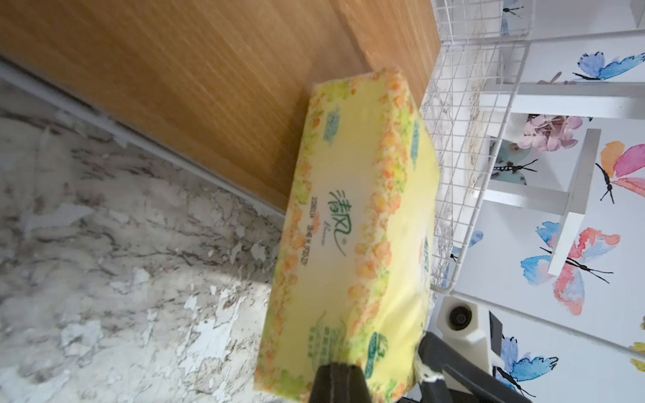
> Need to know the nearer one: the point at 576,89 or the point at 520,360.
The point at 576,89
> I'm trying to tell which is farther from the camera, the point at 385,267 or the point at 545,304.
The point at 545,304
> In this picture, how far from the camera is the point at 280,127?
Around 134 mm
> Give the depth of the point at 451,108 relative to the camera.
Around 343 mm
